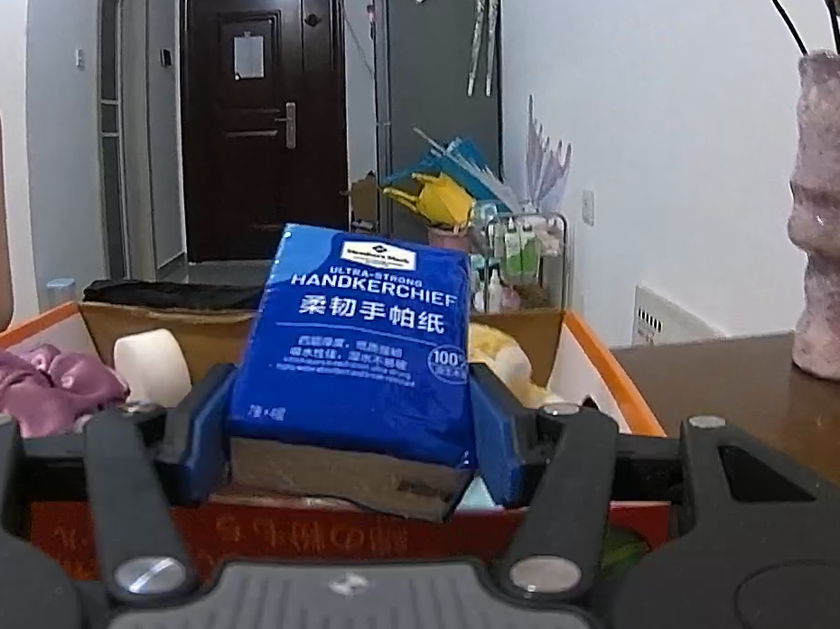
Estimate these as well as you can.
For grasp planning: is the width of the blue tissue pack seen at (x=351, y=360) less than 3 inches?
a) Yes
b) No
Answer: a)
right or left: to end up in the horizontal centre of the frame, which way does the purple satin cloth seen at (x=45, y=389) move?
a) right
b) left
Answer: a)
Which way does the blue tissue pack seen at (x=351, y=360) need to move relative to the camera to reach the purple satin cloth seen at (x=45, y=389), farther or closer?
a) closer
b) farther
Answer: b)
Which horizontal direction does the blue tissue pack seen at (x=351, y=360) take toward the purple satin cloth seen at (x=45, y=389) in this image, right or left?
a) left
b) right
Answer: a)
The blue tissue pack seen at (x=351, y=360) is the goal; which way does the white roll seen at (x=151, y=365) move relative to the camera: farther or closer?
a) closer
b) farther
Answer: a)
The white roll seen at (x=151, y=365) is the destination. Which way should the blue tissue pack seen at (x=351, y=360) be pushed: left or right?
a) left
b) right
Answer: a)
